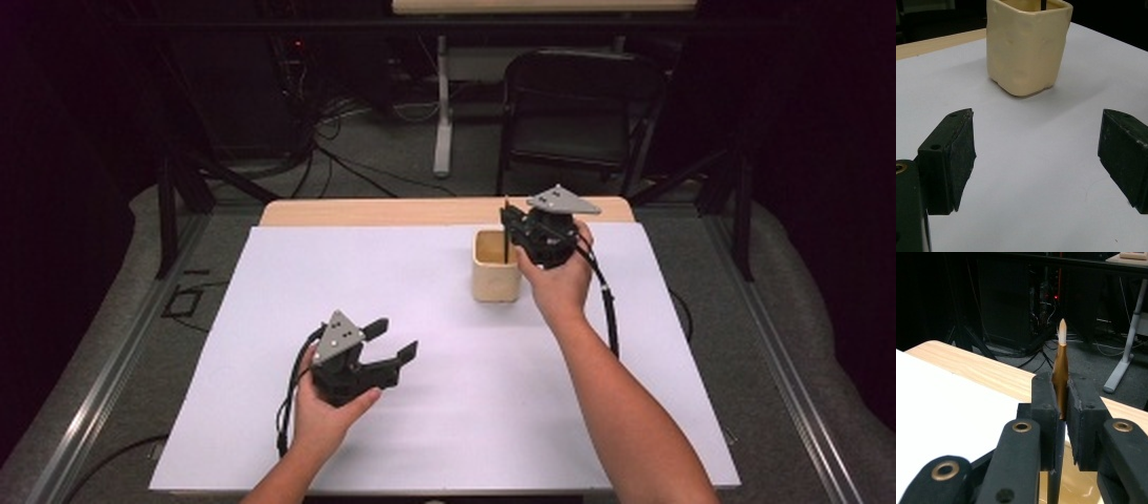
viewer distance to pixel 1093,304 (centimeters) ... 169.6
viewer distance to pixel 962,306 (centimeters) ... 145.6
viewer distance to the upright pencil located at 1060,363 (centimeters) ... 9.4
